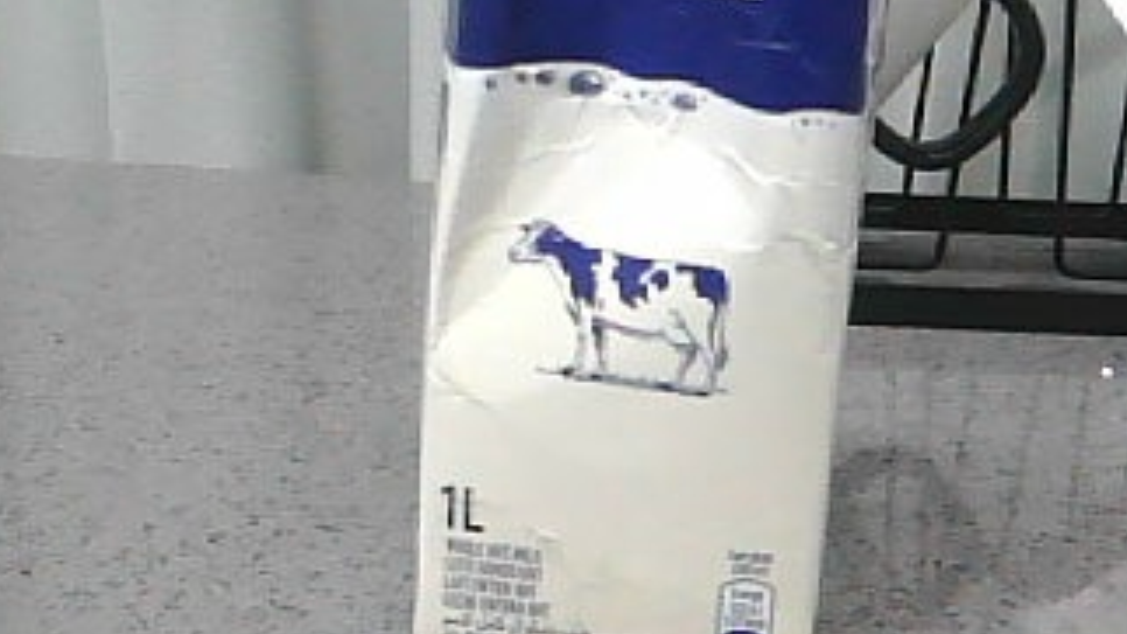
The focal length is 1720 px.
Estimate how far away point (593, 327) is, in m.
0.294
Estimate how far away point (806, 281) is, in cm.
28.7
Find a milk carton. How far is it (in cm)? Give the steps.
Pixel: (645, 236)
Opposite edges: (442, 173), (857, 202)
Size in the image = sqrt((857 - 442)^2 + (202 - 173)^2) = 416 px
Actual size: about 7.0 cm
Distance from the camera = focal length * actual size / size in the image = 1720 * 7.0 / 416 = 28.9 cm
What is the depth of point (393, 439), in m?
0.440
